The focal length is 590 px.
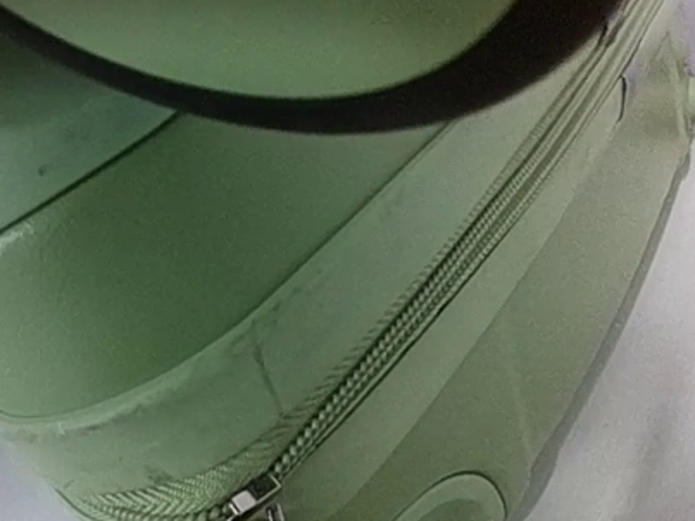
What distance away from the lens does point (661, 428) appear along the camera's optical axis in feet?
0.645

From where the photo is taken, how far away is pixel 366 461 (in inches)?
4.21

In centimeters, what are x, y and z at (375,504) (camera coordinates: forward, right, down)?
(11.4, 0.7, 5.0)

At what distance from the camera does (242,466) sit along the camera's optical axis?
87 millimetres

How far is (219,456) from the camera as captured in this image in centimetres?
8.5

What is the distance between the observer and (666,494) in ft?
0.572

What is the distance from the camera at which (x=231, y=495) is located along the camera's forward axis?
0.280ft

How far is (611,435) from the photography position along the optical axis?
204mm

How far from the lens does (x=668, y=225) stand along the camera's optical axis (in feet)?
0.940

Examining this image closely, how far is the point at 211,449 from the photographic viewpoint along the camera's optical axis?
0.274 feet

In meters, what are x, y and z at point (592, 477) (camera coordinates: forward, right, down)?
(0.193, 0.090, 0.077)

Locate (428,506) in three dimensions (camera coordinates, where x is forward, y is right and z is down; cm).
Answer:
(13.2, 2.0, 5.8)

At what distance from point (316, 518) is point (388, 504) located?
2.3 centimetres
